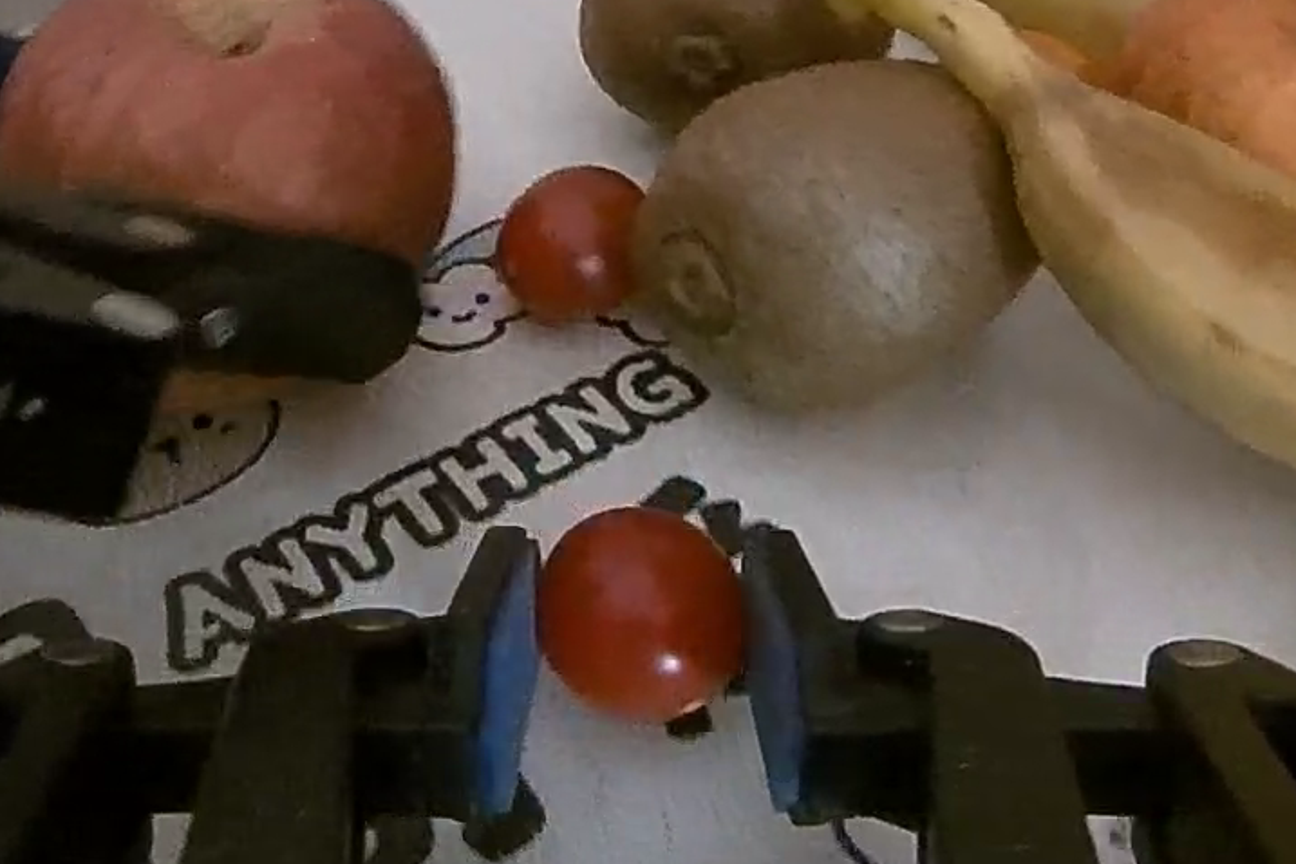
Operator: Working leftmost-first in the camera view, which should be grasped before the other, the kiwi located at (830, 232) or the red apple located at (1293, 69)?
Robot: the kiwi
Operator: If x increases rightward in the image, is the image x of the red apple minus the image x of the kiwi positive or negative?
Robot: positive
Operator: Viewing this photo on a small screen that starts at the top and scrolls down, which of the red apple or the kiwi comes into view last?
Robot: the kiwi
